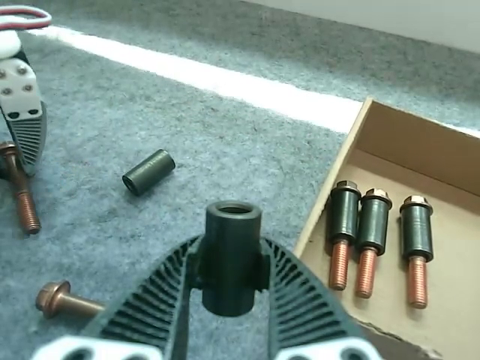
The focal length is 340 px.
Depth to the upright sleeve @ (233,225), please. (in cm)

10.8 centimetres

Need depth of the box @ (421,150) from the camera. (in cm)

25.4 centimetres

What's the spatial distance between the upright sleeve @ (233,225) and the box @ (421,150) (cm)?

20.2 centimetres

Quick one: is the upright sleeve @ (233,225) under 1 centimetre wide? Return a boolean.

False

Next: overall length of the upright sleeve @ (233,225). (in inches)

1.6 inches

